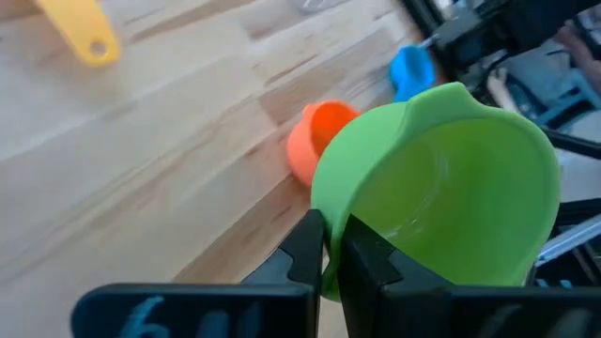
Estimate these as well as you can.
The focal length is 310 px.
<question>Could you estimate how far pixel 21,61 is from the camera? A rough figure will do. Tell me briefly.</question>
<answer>In this image, the depth of pixel 21,61 is roughly 22 cm.</answer>
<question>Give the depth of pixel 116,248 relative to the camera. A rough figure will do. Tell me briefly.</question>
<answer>The z-distance from the camera to pixel 116,248 is 22 cm.</answer>
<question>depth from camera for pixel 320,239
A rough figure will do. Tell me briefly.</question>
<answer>Along the camera's viewing axis, pixel 320,239 is 8 cm out.</answer>
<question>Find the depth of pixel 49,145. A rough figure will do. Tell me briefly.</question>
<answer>The distance from the camera to pixel 49,145 is 22 cm.</answer>
